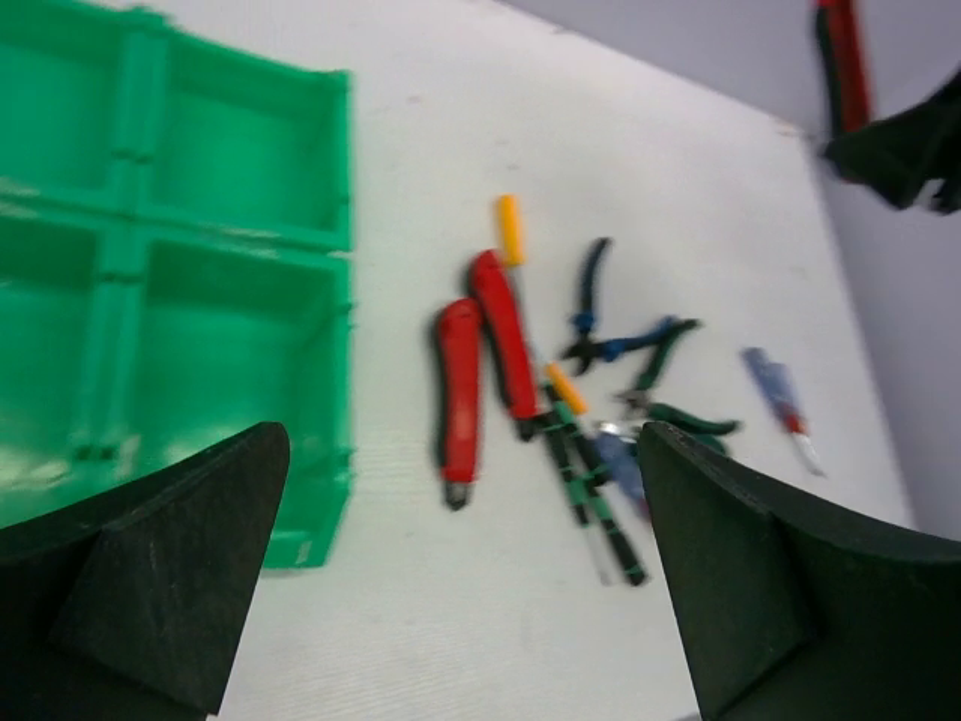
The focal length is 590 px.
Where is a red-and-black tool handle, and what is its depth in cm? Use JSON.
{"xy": [488, 286], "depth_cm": 47.1}
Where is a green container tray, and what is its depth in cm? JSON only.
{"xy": [174, 289], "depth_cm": 34.9}
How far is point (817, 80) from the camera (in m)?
0.777
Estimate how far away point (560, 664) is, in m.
0.430
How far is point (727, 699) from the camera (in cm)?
9.7
